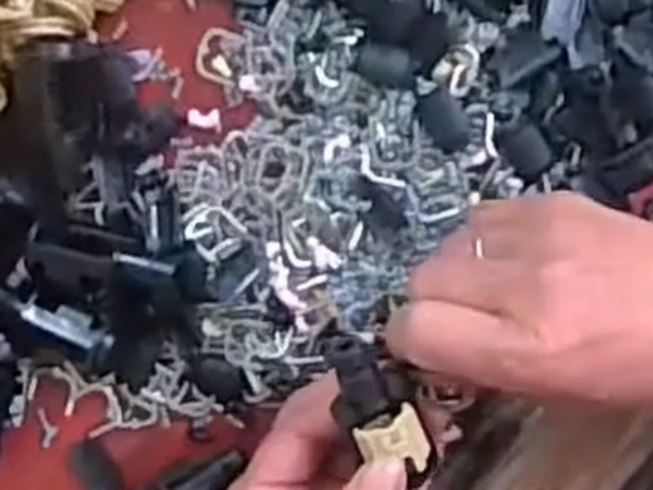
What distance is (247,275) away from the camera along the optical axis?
0.398 m

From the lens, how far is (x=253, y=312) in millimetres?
399

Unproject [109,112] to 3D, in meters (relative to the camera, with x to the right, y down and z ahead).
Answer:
(-0.079, -0.048, 0.403)

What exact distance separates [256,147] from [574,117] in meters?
0.117

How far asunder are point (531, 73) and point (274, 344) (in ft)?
0.449

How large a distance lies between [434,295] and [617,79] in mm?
116

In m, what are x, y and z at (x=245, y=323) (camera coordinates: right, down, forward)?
(-0.030, 0.029, 0.400)

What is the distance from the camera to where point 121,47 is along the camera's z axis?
0.405 m

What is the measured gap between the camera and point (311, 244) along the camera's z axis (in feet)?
1.299

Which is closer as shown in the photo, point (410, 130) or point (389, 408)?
point (389, 408)

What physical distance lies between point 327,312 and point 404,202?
0.164ft

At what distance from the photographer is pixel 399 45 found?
38.0 centimetres

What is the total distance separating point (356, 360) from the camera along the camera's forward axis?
0.330 meters

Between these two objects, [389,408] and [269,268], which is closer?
[389,408]

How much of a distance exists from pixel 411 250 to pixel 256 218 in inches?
2.34

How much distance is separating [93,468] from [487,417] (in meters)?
0.156

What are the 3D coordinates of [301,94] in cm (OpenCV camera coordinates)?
(-0.9, -5.4, 39.4)

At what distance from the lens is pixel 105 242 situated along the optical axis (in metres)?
0.401

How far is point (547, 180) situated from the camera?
15.42 inches

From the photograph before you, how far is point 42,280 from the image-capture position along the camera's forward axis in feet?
1.268

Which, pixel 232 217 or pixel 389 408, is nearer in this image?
pixel 389 408
